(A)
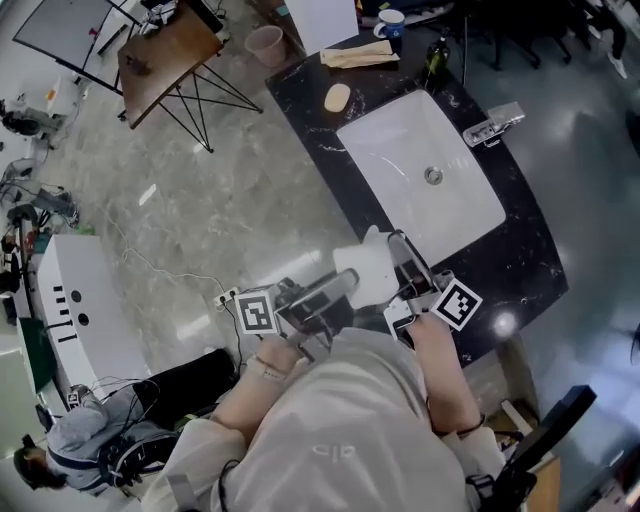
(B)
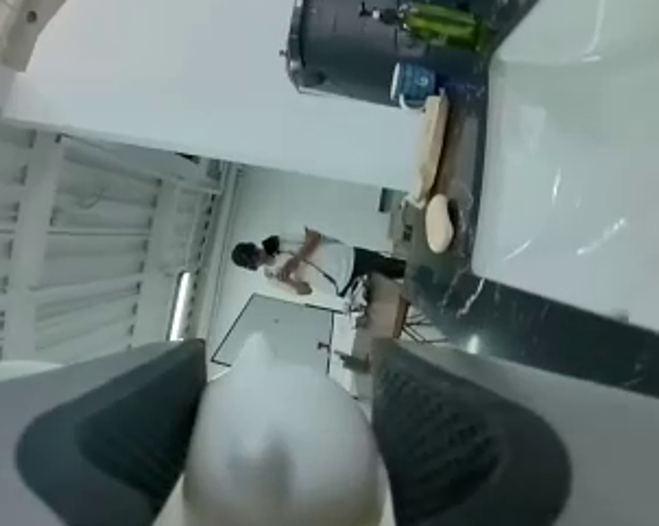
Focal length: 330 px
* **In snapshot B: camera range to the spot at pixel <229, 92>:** 1.02 metres
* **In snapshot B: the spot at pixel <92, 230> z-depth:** 2.29 metres
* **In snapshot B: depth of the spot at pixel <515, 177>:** 0.33 metres
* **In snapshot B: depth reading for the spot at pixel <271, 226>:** 4.71 metres
